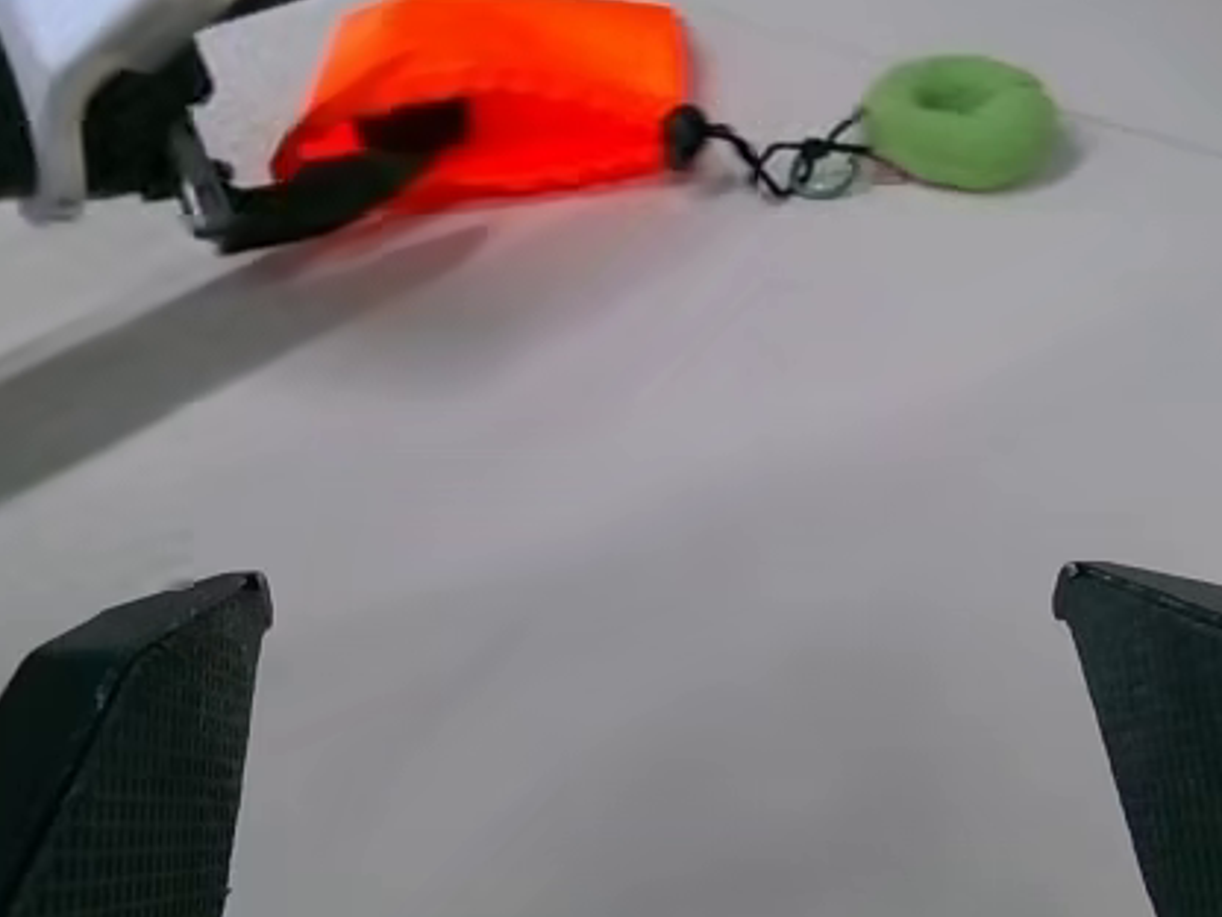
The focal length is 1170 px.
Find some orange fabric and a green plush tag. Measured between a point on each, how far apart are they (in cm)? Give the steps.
Orange fabric: at (574, 80), depth ≈ 39.5 cm
Green plush tag: at (964, 119), depth ≈ 34.8 cm
Difference in the image plane ≈ 12.0 cm
Depth difference = 39.5 - 34.8 = 4.7 cm
Distance = √(difference in the image plane² + depth difference²) = √(12.0² + 4.7²) = 12.9 cm
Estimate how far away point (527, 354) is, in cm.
31.7
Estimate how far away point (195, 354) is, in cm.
34.5
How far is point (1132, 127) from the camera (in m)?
0.368
